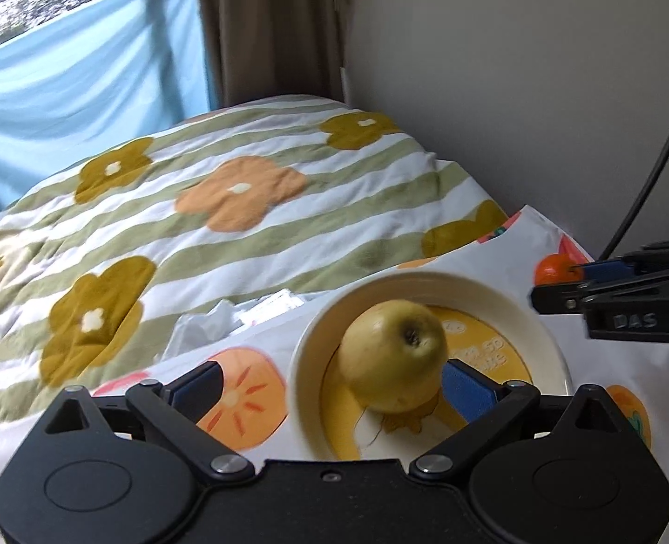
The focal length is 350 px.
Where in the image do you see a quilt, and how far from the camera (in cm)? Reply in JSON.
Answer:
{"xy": [245, 223], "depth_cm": 65.7}

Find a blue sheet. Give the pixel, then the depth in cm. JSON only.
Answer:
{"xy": [82, 88], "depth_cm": 92.1}

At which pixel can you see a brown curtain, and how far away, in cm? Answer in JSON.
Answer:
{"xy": [273, 32], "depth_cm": 106.1}

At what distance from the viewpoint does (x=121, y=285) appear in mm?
548

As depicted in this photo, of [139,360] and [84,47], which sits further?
[84,47]

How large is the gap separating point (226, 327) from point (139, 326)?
175mm

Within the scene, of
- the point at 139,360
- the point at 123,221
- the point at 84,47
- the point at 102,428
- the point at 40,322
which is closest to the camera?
the point at 102,428

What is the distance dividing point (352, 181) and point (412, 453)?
62.7 centimetres

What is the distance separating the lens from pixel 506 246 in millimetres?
340

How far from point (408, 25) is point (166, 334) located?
1043mm

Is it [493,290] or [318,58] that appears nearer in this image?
[493,290]

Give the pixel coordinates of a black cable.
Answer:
[664, 148]

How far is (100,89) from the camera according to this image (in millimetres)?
971

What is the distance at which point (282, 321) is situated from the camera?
0.286 meters

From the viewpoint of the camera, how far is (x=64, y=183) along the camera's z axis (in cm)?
80.9

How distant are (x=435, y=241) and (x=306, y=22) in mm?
1057

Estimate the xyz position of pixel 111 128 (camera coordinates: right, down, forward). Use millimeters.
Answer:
(-885, -583, 1092)

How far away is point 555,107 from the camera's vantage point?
60.6 centimetres

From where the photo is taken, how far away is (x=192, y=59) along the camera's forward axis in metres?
1.112

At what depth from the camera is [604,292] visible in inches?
4.86

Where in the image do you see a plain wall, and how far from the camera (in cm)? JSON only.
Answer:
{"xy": [524, 102], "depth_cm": 67.4}

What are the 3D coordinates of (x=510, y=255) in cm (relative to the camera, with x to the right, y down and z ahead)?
(18.5, -1.9, 33.2)
